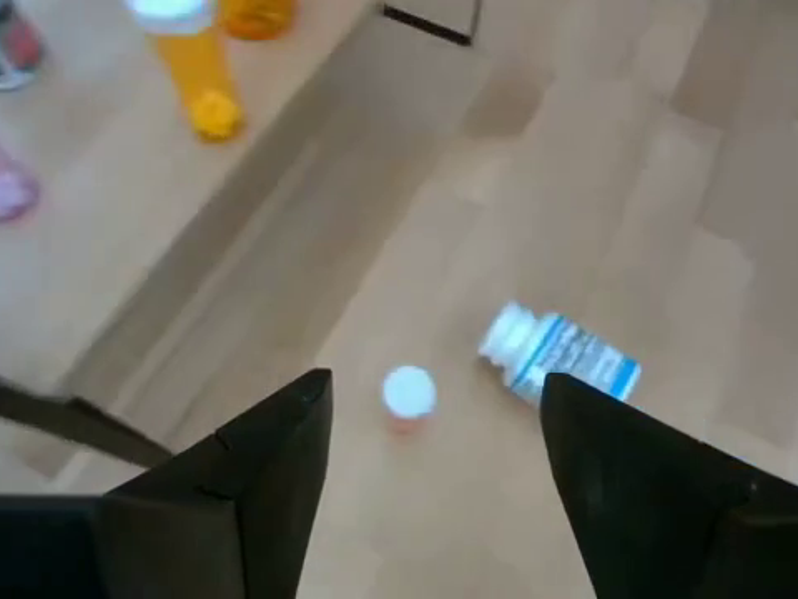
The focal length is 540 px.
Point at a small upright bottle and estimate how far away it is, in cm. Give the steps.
Position in the image: (409, 395)
Opposite edges: (381, 399), (436, 399)
Apparent size = 436 - 381 = 55 px
True size: about 2.8 cm
Distance from the camera = focal length * true size / apparent size = 540 * 2.8 / 55 = 27.5 cm
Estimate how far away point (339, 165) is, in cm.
40.2
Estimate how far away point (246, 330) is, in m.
0.348
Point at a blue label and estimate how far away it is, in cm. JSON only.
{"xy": [566, 356], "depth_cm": 30.4}
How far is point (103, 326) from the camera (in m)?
0.194
